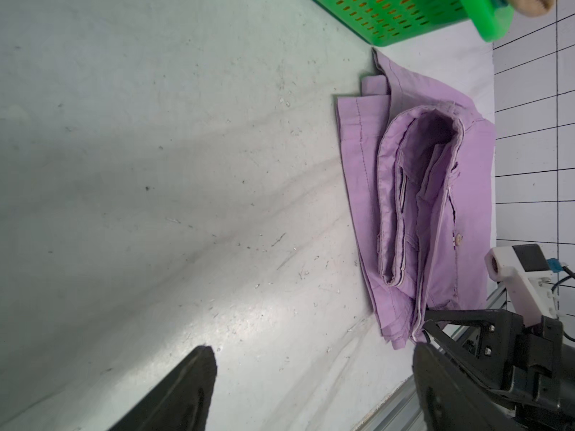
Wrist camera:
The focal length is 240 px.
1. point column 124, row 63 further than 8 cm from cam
Yes
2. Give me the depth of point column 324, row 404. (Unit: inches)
7.8 in
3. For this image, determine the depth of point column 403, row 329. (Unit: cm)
25.8 cm
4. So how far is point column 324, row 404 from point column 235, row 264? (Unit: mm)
141 mm
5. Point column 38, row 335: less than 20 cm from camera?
Yes
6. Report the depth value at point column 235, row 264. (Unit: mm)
148 mm
